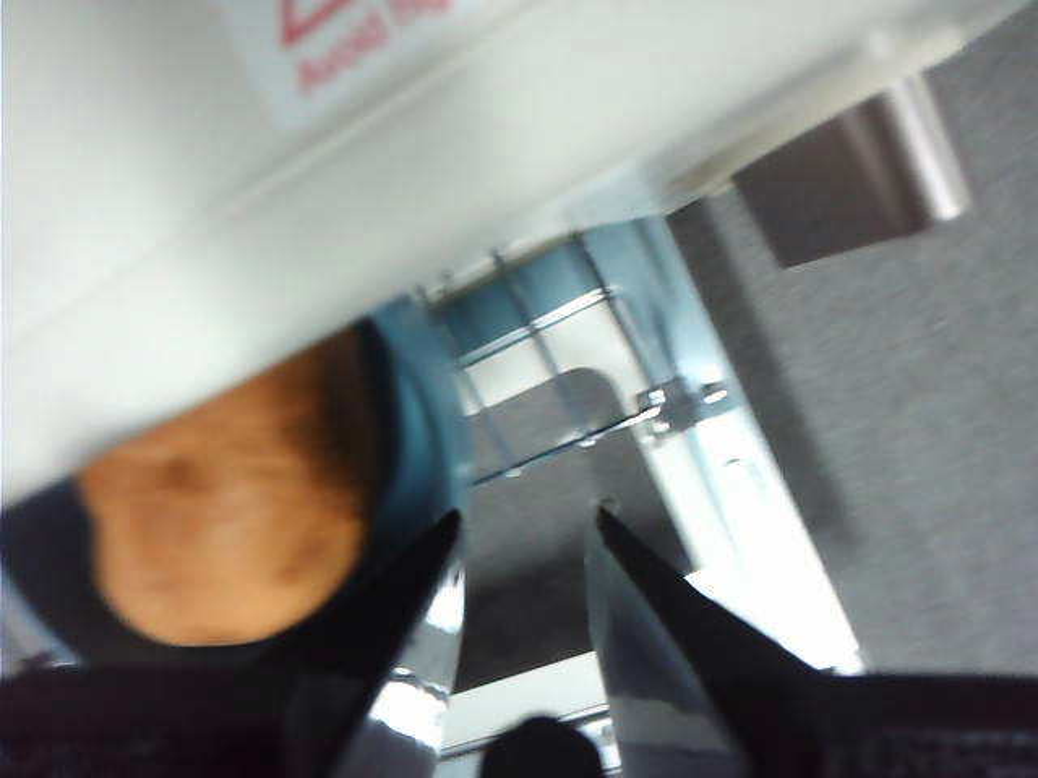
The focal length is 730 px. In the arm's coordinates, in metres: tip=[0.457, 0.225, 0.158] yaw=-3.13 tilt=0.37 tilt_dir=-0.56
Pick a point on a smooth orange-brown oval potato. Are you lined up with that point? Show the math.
Smooth orange-brown oval potato: pixel (229, 511)
Spot straight below the gripper: (629, 419)
Offset right in the image ≈ -0.059 m
Offset up in the image ≈ -0.001 m
Image right, in the arm's axes = (cos(yaw), sin(yaw)) = (cos(-3.13), sin(-3.13)) = (-1.000, -0.012)
Image up, in the arm's axes = (-sin(yaw), cos(yaw)) = (0.012, -1.000)
Move = offset right · image right + offset up · image up = -0.059 · (-1.000, -0.012) + (-0.001) · (0.012, -1.000) = (0.059, 0.002) m
New position = tip + move = (0.457, 0.225) + (0.059, 0.002) = (0.516, 0.227) m
Distance to move = √(0.059² + 0.002²) = 0.059 m
Lined up (within 0.02 m)? 0.059 ≥ 0.02, so no
